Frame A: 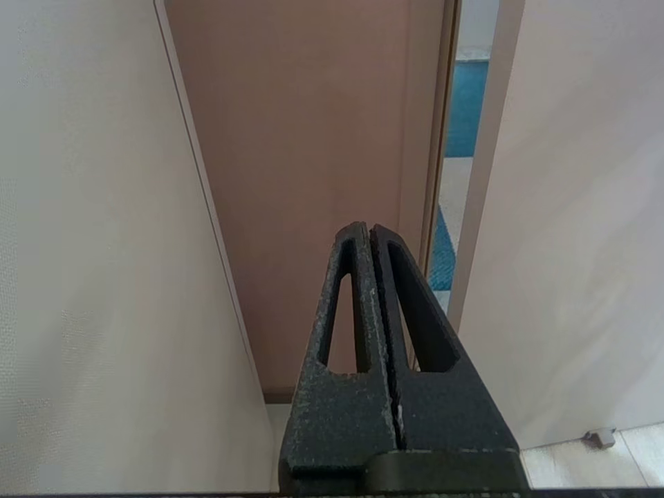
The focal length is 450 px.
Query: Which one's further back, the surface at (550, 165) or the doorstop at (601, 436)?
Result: The doorstop at (601, 436)
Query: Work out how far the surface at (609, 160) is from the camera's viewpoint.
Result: Approximately 20.3 inches
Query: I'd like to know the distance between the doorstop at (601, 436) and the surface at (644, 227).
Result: Approximately 19.7 inches
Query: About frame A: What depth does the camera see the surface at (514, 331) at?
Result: Approximately 26.7 inches
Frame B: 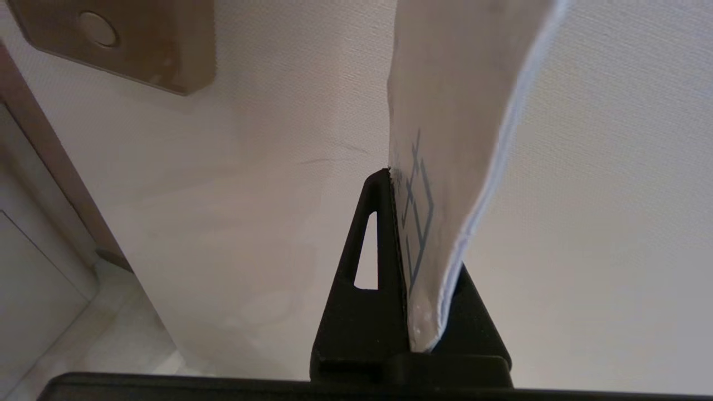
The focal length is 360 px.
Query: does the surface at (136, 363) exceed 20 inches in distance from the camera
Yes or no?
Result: Yes
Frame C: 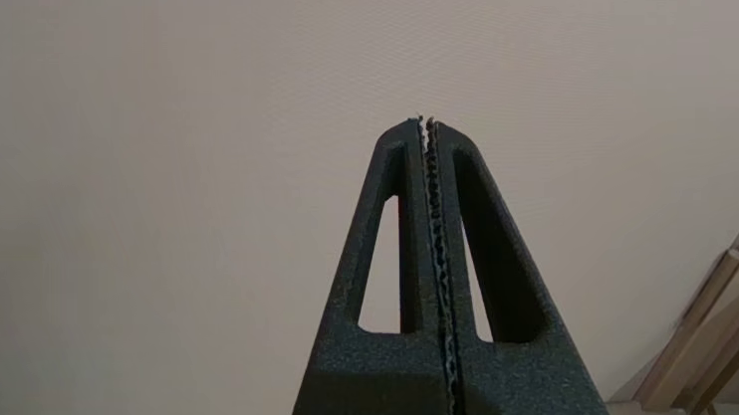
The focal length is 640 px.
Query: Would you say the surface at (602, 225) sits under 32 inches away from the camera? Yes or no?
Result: Yes
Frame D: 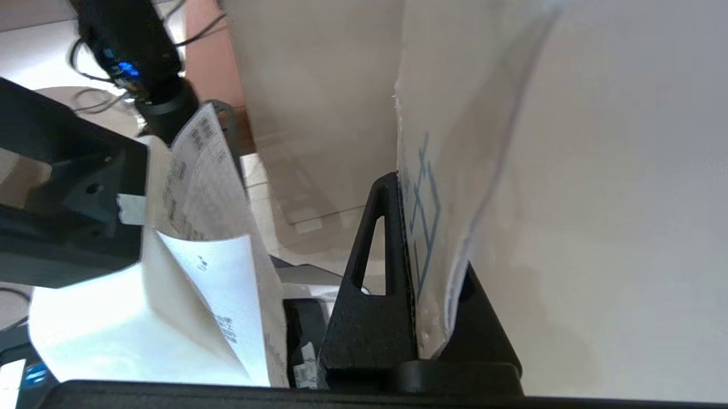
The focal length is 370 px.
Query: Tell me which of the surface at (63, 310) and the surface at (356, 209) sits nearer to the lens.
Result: The surface at (63, 310)
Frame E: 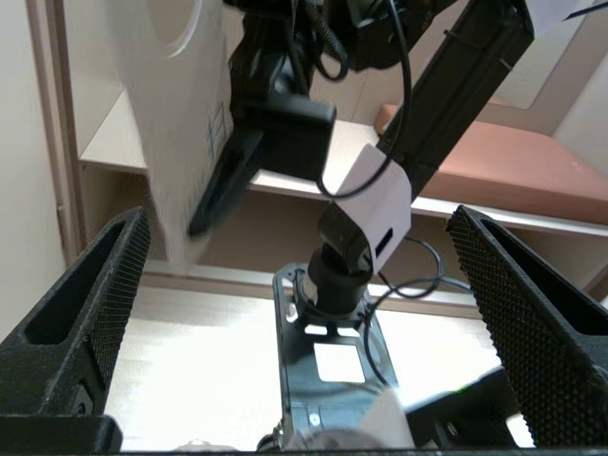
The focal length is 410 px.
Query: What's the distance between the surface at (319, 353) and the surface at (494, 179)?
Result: Approximately 32.3 inches
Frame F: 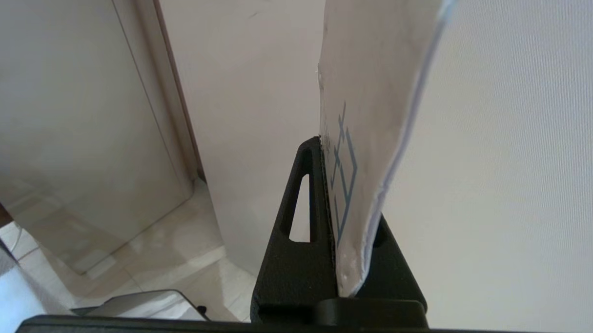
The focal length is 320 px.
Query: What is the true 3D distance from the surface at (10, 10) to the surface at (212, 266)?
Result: Approximately 28.0 inches
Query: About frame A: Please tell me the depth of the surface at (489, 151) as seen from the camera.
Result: Approximately 19.9 inches
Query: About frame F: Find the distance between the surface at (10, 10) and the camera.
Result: Approximately 19.3 inches
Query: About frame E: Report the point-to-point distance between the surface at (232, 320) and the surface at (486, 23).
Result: Approximately 39.1 inches
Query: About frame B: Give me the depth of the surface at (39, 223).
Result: Approximately 25.3 inches
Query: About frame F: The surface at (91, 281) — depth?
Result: Approximately 34.4 inches
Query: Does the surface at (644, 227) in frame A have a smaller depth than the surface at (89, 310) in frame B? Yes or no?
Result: Yes
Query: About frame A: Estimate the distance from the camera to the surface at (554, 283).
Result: Approximately 24.7 inches
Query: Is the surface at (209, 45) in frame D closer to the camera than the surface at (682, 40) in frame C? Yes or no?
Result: No
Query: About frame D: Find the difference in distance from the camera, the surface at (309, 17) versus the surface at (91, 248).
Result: Approximately 16.8 inches
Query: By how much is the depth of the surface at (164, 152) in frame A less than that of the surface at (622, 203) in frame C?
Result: 2.9 inches
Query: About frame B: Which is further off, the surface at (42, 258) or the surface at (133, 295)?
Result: The surface at (133, 295)
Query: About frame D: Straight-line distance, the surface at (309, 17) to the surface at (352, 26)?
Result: Approximately 3.0 inches
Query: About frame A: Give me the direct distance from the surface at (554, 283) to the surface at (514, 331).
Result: Approximately 3.9 inches
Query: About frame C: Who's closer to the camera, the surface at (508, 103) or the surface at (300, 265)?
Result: The surface at (508, 103)
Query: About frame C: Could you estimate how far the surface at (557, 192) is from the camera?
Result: Approximately 20.1 inches
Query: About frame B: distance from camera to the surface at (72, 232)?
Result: Approximately 28.5 inches
